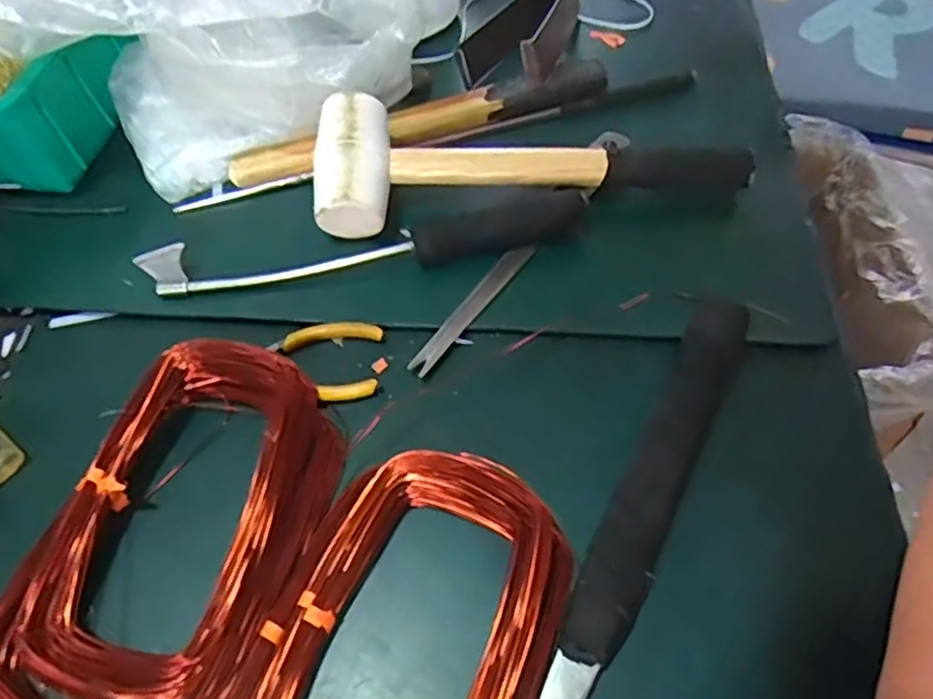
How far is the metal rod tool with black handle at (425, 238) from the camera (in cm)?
39.7
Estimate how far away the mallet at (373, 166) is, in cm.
41.3
